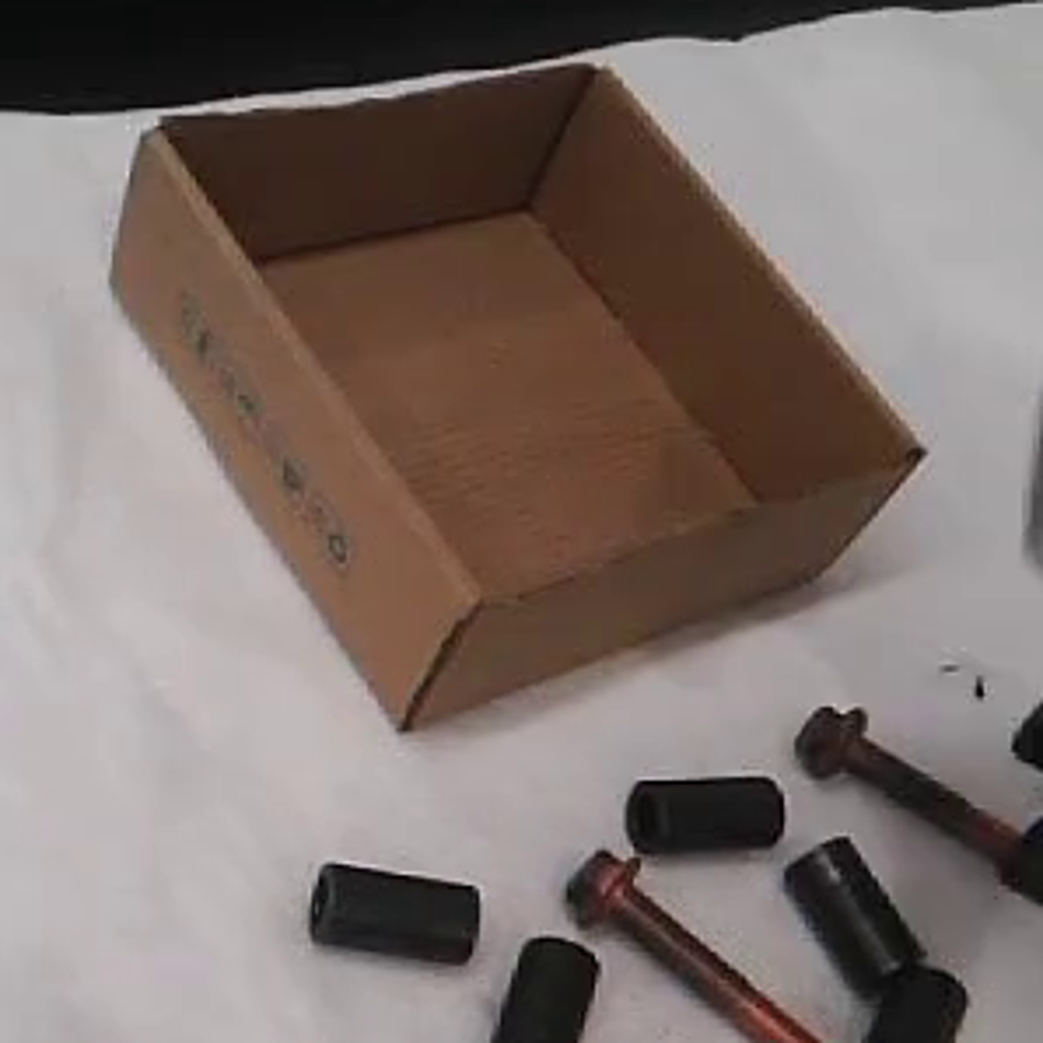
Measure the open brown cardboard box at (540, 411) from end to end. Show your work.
Real span ≈ 16.2 cm
Endpoints: (339, 107), (684, 629)
Apparent span = sqrt((684 - 339)^2 + (629 - 107)^2) = 626 px
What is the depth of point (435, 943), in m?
0.37
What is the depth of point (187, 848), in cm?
37.0
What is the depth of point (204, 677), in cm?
39.6
